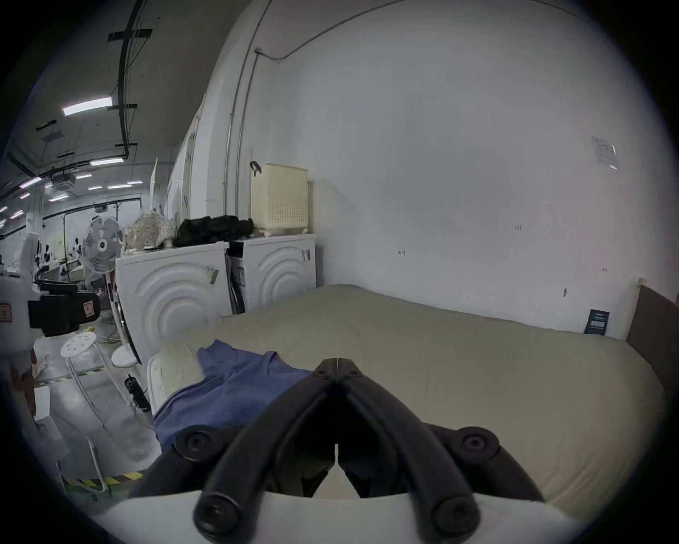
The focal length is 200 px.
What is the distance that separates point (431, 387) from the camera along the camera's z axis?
1.408 feet

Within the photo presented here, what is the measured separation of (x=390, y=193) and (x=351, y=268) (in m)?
0.56

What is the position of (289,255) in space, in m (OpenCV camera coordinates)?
(-0.311, -0.106, 1.218)

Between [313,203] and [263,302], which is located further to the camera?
[313,203]

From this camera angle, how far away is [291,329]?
2.435 ft

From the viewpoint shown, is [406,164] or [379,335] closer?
[379,335]

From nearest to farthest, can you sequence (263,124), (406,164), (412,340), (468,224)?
(412,340) < (468,224) < (406,164) < (263,124)

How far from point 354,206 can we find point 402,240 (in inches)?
15.86

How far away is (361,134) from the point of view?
1.14 meters

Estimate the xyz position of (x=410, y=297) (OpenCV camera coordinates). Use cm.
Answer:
(41.9, 14.8, 114.8)

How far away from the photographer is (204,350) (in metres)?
0.54

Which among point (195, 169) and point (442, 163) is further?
point (195, 169)

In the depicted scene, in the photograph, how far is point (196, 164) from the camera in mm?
1643

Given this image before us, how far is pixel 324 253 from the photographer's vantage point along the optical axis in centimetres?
152.6

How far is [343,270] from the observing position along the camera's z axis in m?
1.43

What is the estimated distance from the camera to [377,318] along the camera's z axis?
0.86 metres

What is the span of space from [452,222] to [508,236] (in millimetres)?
304

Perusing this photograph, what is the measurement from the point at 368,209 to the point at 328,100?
1.03 metres

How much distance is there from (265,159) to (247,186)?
36.8 cm

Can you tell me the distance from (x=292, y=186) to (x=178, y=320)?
109.3 centimetres

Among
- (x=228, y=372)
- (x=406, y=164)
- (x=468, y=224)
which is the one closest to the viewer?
(x=228, y=372)

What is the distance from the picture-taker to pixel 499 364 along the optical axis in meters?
0.46

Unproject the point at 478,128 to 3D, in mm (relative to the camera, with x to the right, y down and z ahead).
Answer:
(729, -755, 707)
